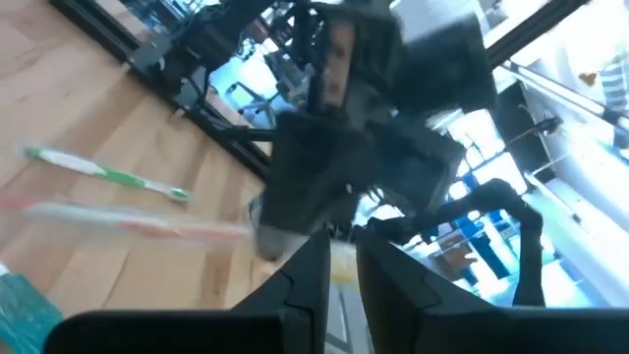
Tell me the sideways offset of the green-bristled toothbrush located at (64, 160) relative to the end effector.
Options: right: 282 mm | left: 282 mm
left: 282 mm
